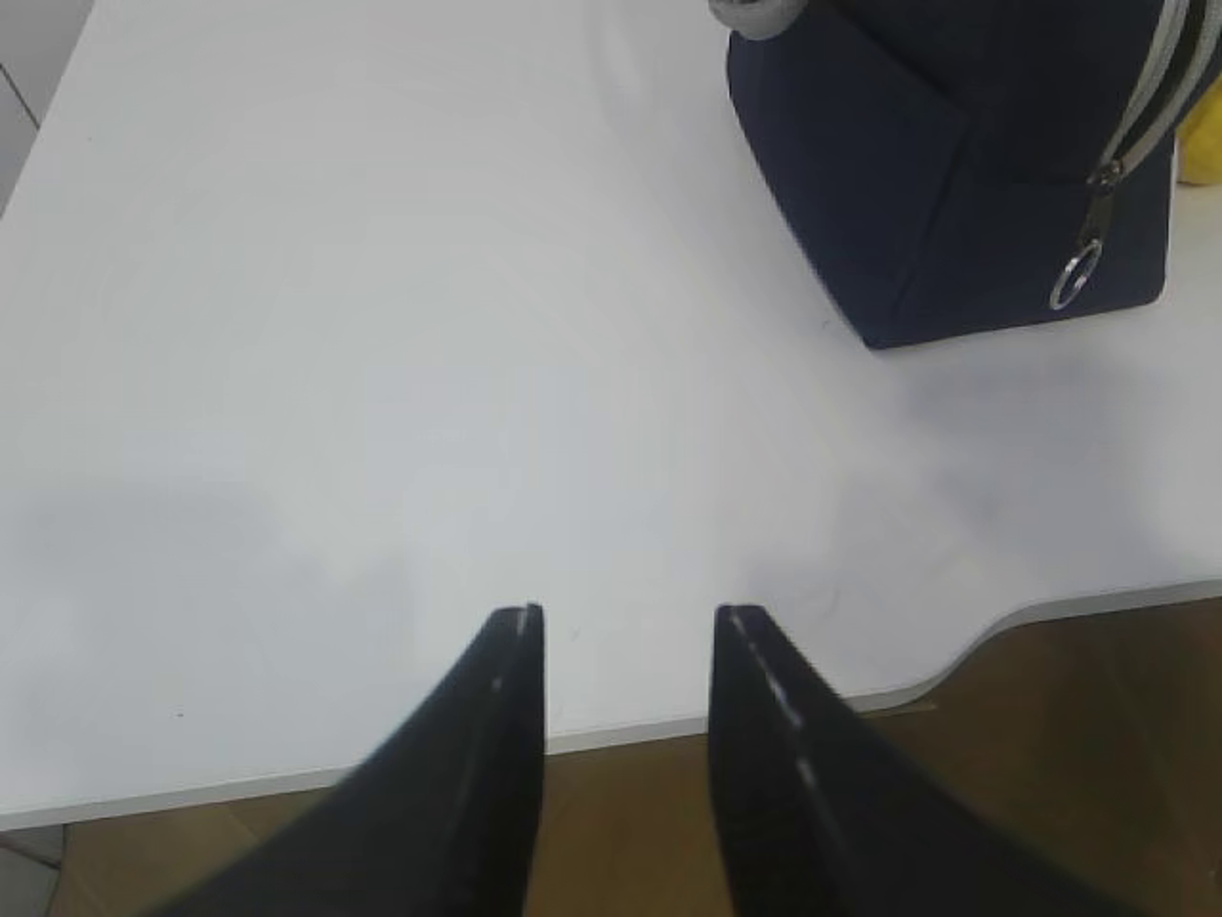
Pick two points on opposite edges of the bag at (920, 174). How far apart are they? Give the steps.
Real size ~ 18.8 cm
Edge pixels: (762, 174), (1171, 174)
Size in pixels = 1171 - 762 = 409 px
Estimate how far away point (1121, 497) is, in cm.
38.2
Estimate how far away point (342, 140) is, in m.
0.544
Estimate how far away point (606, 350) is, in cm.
43.9
